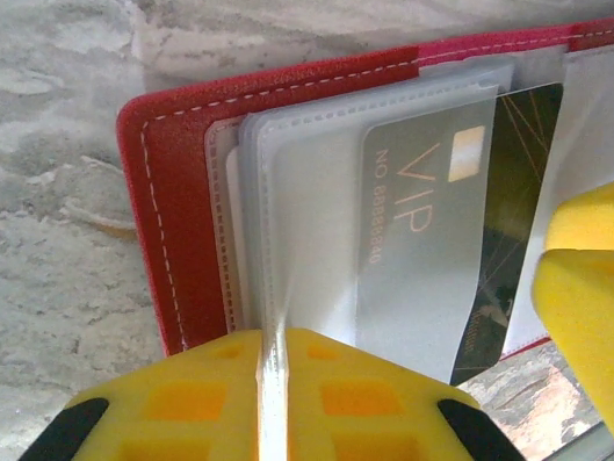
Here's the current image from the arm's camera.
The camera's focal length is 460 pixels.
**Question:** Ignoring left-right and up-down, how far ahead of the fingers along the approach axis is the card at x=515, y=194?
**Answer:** about 2.9 cm

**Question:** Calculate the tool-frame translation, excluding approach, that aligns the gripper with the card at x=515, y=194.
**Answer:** 5.9 cm right; 2.2 cm up

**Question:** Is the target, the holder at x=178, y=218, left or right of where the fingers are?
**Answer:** left

